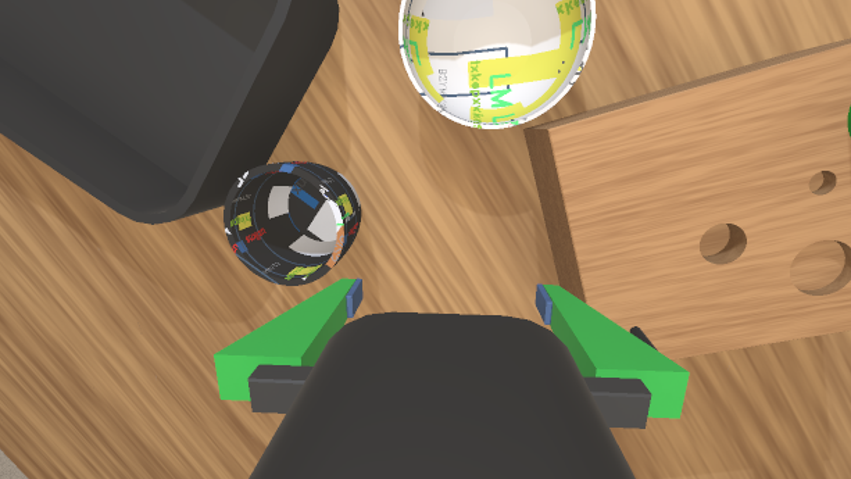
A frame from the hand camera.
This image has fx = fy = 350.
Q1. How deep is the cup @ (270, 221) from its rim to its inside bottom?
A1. 45 mm

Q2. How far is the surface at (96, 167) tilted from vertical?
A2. 0°

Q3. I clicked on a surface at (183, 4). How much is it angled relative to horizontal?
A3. 0°

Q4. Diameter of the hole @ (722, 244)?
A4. 16 mm

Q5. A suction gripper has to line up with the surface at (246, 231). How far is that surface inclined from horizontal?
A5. 88°

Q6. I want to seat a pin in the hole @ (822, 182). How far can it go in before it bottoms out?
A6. 5 mm

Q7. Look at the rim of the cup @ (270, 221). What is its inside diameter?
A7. 57 mm

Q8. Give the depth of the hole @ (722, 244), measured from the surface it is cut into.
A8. 9 mm

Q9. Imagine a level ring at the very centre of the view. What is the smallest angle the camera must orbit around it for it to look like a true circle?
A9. 20°

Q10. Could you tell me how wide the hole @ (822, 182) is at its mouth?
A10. 8 mm

